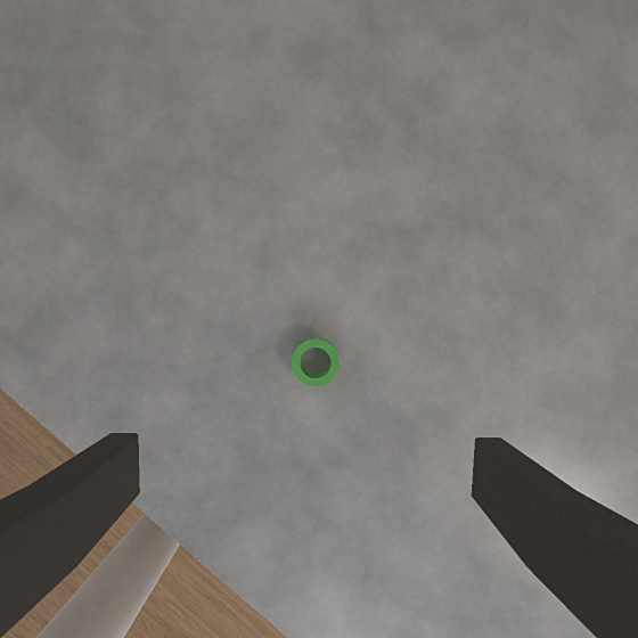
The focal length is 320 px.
Query: Less than 20 centimeters from the camera: is that where the spot at column 408, row 1 is? True or false?
Result: False.
Query: If I'm looking through this camera, how far away is the spot at column 460, row 398? Report lengths in centimeters. Use a full sentence.
Result: Seen from the camera, the spot at column 460, row 398 lies at a depth of 35.3 centimeters.
Query: Quick one: the spot at column 137, row 517 or the spot at column 157, row 420, which is farther out from the camera? Use a full sentence.
Result: Between the spot at column 137, row 517 and the spot at column 157, row 420, the one that lies farther from the camera is the spot at column 137, row 517.
